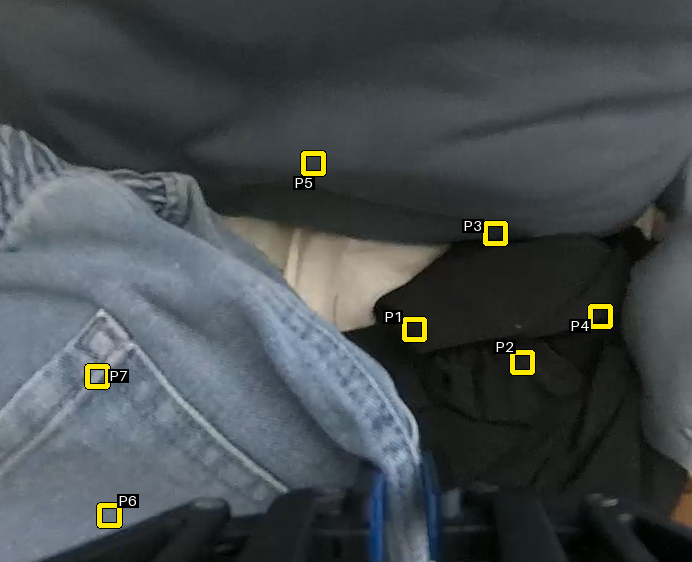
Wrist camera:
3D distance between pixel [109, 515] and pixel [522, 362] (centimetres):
23.5
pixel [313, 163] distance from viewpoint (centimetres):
21.2
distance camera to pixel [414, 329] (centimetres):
27.4
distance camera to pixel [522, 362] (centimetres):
29.6
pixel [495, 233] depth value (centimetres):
27.7
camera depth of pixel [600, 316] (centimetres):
30.3
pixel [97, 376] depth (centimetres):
13.5
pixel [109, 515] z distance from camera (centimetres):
13.2
